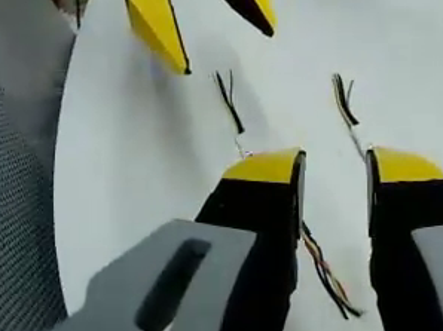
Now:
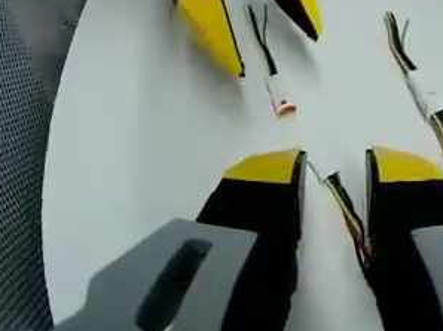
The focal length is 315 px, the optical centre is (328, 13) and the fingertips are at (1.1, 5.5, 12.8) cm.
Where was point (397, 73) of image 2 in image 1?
[342, 125]
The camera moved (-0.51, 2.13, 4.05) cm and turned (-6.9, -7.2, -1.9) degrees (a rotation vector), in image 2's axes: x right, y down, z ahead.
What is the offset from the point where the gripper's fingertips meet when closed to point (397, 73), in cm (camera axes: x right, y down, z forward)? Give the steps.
Same point in image 1: (342, 125)
Lens distortion: too large to triangulate
Depth by eye: about 19.6 cm
Right of the camera = (x - centre x) * depth / focal length = (397 - 328) * 19.6 / 315 = 4.3 cm
Down from the camera = (y - centre y) * depth / focal length = (73 - 13) * 19.6 / 315 = 3.7 cm
Offset = (right, down, depth) - fingertips = (4.3, 3.7, 19.6) - (1.1, 5.5, 12.8) = (3.2, -1.8, 6.8) cm
If I closed now, would that point be between the fingertips? no
